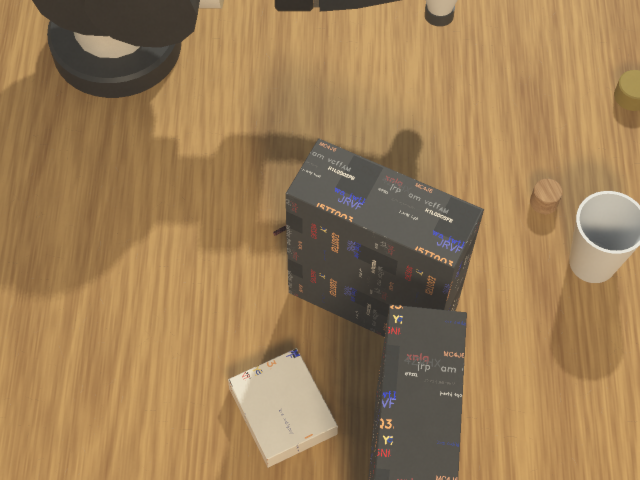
Kindly provide the distance between the cylinder @ [546, 196] and pixel [318, 217]. Roughly is fine.
Roughly 12 in

Tell me how far it is between the box @ [374, 238] and the cup @ [608, 231]. Roughly is fine.
Roughly 12 in

Pixel [462, 208] is how far from pixel [613, 200]? Roughly is fine.
Roughly 9 in

